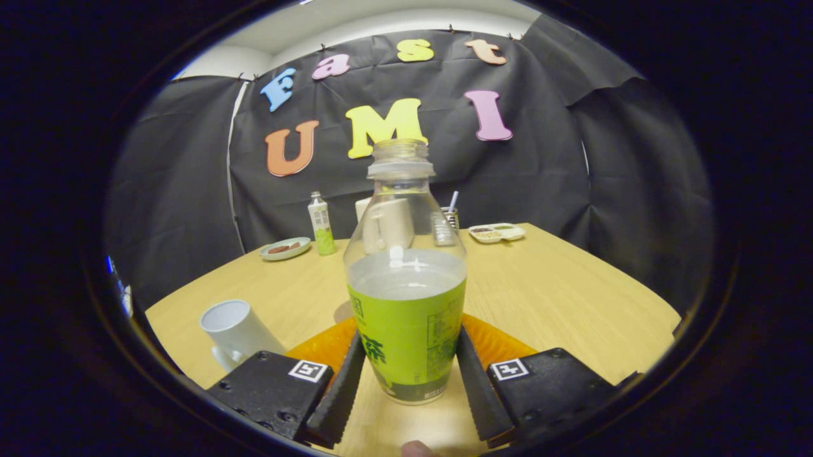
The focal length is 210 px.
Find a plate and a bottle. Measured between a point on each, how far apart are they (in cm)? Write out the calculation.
Plate: at (283, 256), depth ≈ 58.2 cm
Bottle: at (404, 268), depth ≈ 8.8 cm
Gap in the image plane ≈ 43.3 cm
Depth gap = 58.2 - 8.8 = 49.4 cm
Total distance = sqrt(gap in the image plane^2 + depth gap^2) = sqrt(43.3^2 + 49.4^2) = 65.7 cm
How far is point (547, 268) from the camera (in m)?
0.323
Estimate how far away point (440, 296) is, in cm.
8.7
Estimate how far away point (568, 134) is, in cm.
56.3
